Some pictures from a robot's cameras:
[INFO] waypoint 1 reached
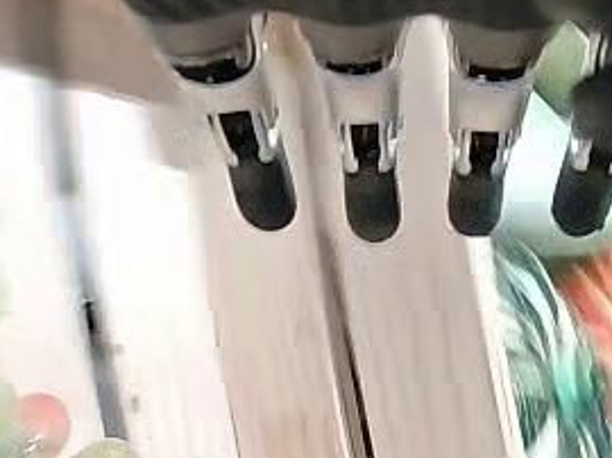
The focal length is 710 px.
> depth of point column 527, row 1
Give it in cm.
8.2
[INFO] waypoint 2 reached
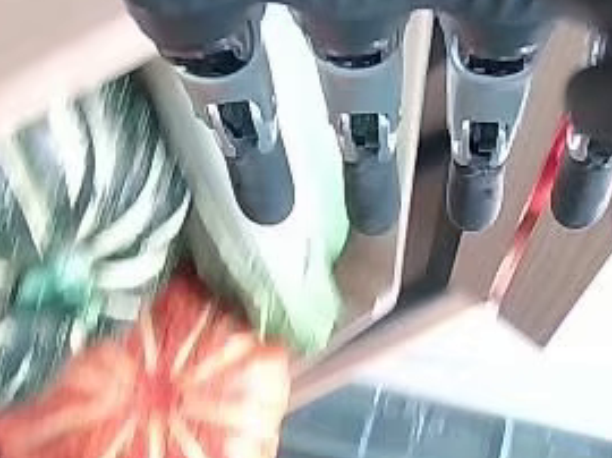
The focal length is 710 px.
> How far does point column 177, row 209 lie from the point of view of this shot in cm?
42.1
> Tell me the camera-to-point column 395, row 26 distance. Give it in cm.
12.2
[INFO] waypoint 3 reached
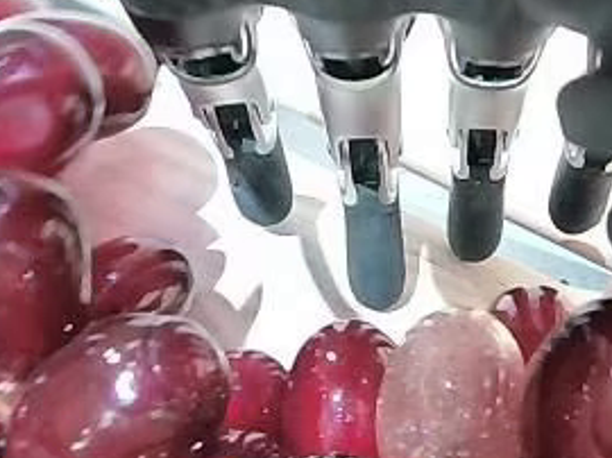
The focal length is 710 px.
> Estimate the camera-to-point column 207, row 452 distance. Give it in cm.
9.8
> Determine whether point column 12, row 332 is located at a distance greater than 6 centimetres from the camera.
yes
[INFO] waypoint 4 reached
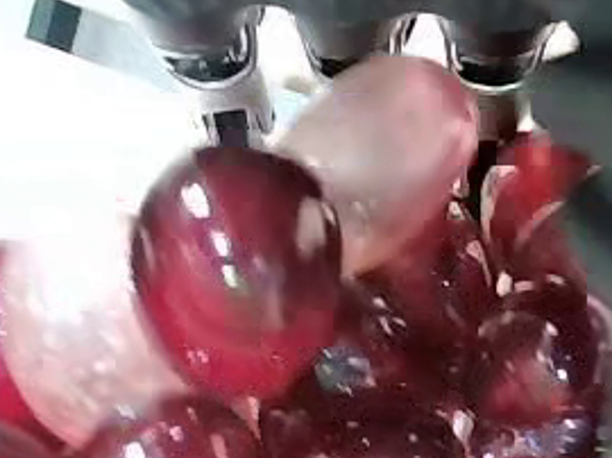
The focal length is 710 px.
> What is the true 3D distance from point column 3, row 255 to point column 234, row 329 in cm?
3.5
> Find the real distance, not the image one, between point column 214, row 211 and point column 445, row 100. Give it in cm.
4.5
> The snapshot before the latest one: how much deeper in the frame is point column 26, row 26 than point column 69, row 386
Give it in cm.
2.3
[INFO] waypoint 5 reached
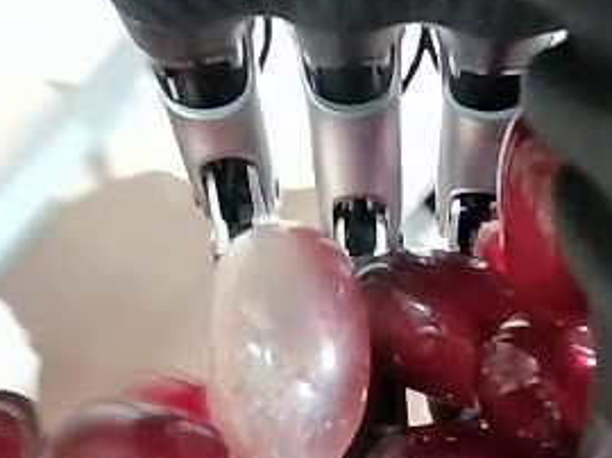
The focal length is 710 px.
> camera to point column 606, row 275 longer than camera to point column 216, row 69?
no
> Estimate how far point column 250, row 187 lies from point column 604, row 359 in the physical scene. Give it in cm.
9.2
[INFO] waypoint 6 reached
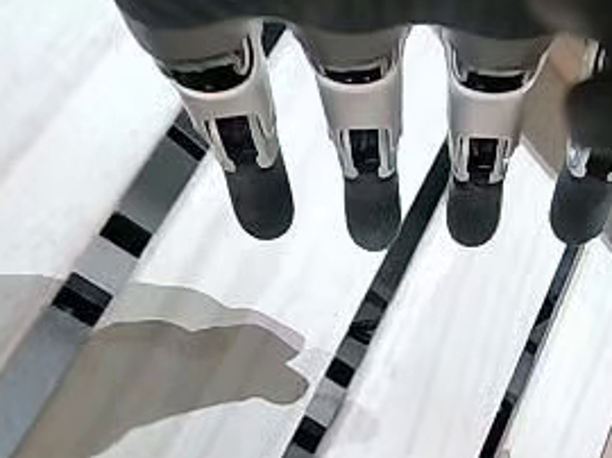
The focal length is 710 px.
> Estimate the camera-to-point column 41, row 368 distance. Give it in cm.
16.5
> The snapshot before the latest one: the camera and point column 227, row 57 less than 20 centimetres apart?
yes
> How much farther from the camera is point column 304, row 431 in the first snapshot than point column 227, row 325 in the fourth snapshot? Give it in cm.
21.6
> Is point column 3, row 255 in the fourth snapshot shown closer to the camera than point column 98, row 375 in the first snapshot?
yes
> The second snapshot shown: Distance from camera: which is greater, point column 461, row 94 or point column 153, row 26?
point column 461, row 94
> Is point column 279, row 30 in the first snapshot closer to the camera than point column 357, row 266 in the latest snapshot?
no
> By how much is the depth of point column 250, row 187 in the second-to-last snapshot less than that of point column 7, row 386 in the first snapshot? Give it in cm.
7.8
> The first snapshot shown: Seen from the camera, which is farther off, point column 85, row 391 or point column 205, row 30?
point column 85, row 391
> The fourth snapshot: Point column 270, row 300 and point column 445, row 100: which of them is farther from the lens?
point column 445, row 100
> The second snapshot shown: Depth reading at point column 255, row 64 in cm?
12.5
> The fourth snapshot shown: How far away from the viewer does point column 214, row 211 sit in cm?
7.9
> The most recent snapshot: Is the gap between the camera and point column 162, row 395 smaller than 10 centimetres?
no
